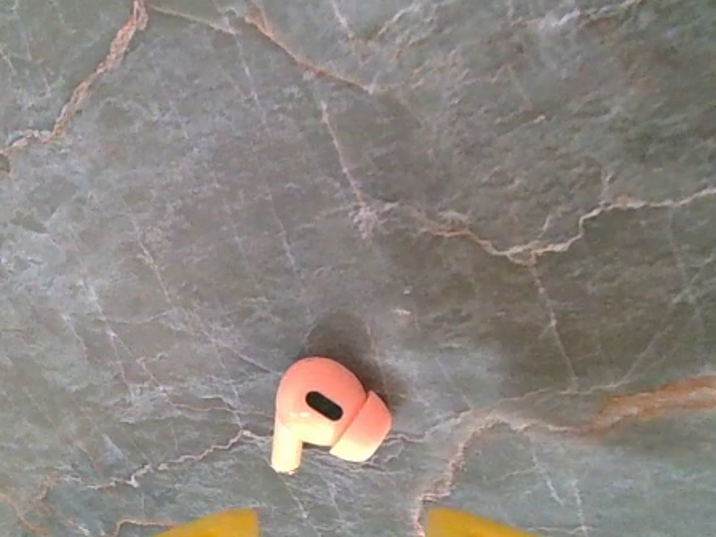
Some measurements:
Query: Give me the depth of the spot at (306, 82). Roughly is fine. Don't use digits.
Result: ten centimetres
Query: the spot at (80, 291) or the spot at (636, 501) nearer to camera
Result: the spot at (636, 501)
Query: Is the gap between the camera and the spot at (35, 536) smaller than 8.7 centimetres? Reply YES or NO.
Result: NO
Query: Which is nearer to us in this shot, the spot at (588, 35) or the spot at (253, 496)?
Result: the spot at (588, 35)
